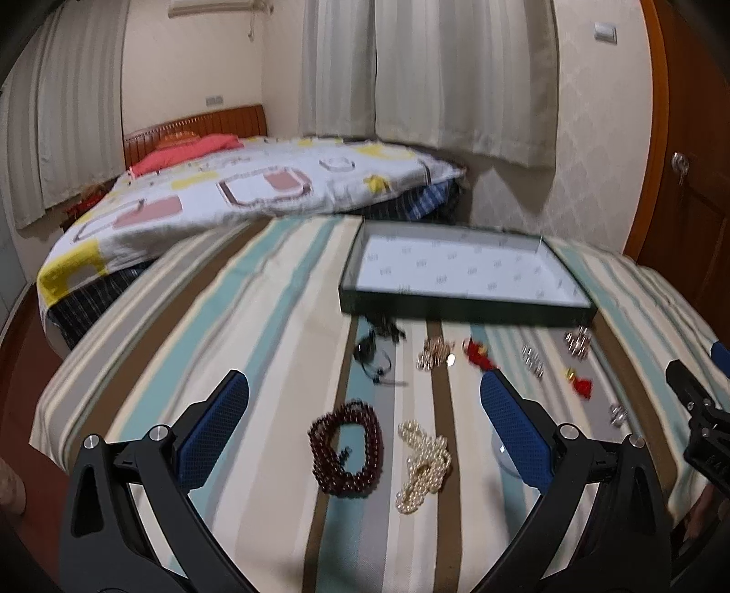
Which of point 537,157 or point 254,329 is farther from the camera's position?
point 537,157

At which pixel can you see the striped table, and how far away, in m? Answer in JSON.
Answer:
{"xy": [219, 319], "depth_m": 0.298}

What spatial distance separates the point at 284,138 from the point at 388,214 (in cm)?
183.2

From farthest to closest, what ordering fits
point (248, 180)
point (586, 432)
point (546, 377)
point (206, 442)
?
point (248, 180), point (546, 377), point (586, 432), point (206, 442)

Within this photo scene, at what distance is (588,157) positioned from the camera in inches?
24.93

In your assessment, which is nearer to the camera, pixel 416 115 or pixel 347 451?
pixel 347 451

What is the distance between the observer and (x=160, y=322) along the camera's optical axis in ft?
0.95

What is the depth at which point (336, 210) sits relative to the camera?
0.77 metres

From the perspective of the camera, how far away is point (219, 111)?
6.266 ft

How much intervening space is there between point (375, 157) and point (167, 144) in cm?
175.7

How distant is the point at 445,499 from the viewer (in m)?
0.15

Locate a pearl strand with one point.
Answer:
(422, 465)

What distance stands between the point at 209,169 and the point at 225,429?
1.21 m

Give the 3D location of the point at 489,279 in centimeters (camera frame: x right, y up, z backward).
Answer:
(17.7, 2.0, -37.3)

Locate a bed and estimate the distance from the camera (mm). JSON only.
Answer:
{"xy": [228, 192], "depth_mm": 655}

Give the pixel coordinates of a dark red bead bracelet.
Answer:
(347, 447)

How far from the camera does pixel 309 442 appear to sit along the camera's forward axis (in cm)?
18.7

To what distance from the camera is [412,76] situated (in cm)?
90.3

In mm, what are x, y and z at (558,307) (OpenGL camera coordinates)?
(226, -16, -273)

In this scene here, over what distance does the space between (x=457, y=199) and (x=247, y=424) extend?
3.814ft

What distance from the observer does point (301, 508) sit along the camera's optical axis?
0.469 ft
